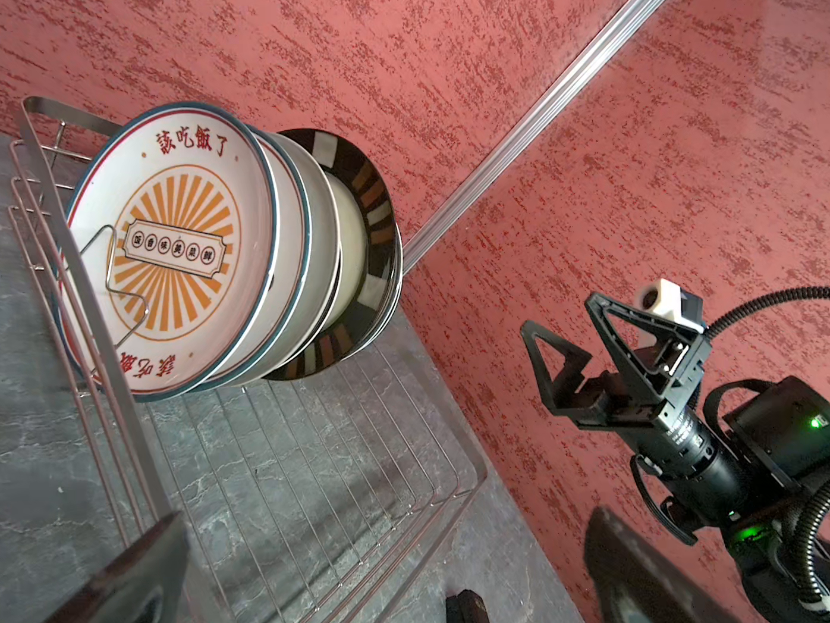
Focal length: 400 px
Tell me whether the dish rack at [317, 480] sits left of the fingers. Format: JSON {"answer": true}
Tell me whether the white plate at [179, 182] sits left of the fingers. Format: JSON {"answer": true}
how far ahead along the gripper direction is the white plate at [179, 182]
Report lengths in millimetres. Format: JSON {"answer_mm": 251}
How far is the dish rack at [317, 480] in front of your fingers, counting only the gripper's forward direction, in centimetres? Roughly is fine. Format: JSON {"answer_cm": 22}
